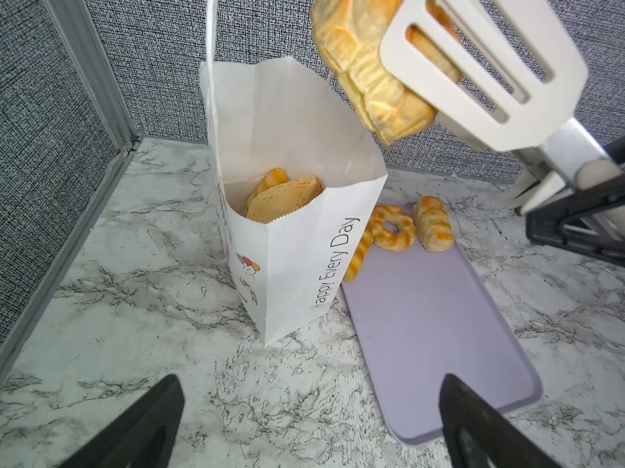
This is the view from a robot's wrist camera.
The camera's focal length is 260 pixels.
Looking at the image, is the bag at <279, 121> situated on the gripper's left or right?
left
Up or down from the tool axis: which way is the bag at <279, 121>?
up
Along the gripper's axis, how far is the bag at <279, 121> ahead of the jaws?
approximately 0.323 m
